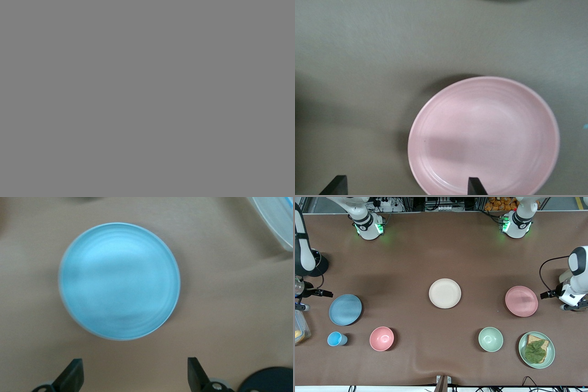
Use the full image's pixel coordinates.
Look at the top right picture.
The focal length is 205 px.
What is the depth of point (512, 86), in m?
0.270
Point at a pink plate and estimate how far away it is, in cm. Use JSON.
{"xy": [485, 143], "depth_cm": 29.3}
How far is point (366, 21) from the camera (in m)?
0.255
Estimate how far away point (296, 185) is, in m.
0.319
